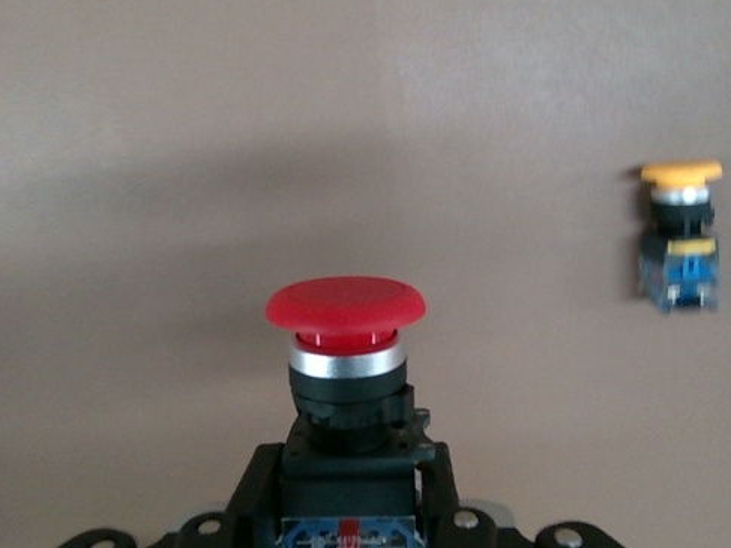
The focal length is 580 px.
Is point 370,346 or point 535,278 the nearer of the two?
point 370,346

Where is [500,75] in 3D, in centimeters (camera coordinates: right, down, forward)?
(7.3, -10.7, 30.9)

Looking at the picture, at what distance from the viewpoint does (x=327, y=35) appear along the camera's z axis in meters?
0.312

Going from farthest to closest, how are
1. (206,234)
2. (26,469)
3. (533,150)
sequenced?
1. (26,469)
2. (206,234)
3. (533,150)

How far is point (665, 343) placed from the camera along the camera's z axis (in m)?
0.340

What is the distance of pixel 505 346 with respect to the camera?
0.349 m

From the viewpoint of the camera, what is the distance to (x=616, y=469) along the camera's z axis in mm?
364

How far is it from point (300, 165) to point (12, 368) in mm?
231

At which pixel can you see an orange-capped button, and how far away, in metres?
[680,234], 0.296 metres

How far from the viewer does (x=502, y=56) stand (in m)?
0.307

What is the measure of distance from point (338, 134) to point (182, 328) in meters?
0.153

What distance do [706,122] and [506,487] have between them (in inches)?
9.83

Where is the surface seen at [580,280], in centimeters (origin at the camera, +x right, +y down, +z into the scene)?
(12.6, 0.3, 33.5)

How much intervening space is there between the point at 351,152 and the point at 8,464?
0.313 metres

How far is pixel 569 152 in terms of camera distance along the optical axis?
0.317 metres

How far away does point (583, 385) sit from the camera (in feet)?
1.153

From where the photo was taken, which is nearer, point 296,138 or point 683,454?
point 296,138

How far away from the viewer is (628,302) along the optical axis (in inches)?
13.23
